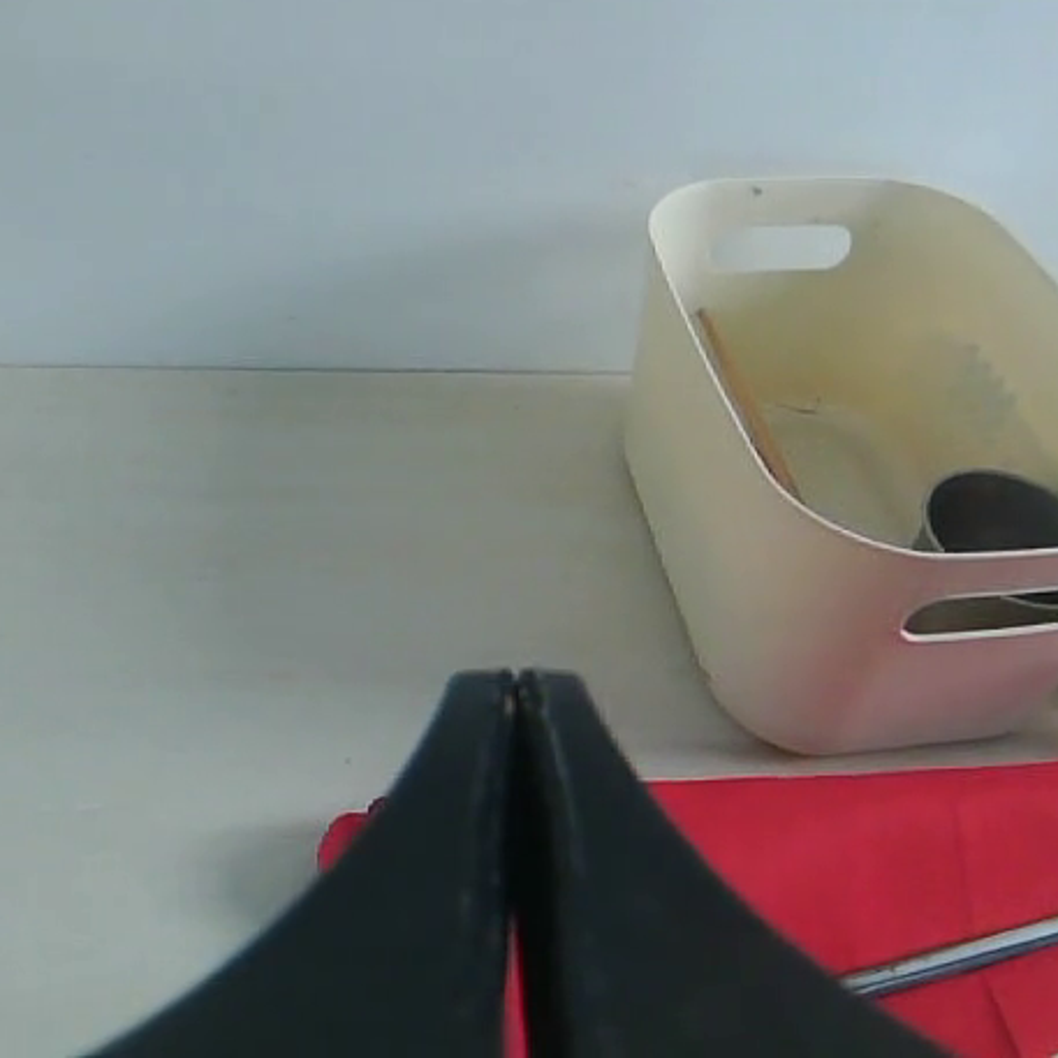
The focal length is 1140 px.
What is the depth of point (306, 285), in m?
0.617
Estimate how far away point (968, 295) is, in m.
0.573
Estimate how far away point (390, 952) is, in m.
0.068
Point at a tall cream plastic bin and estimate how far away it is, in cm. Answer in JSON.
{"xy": [927, 357], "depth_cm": 60.4}
